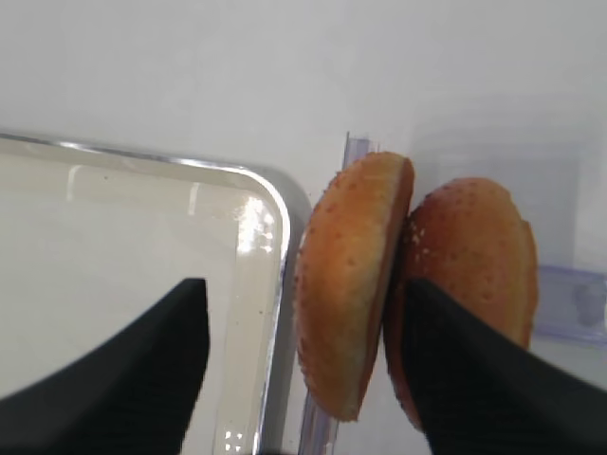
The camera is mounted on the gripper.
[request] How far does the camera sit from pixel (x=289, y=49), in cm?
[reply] 23.9
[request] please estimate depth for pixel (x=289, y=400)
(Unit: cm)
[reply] 24.2
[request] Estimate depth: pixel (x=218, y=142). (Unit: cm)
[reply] 24.6
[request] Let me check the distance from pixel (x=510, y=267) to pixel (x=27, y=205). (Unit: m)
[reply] 0.249
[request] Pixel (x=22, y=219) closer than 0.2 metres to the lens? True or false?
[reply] false
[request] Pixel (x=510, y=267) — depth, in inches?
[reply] 5.3
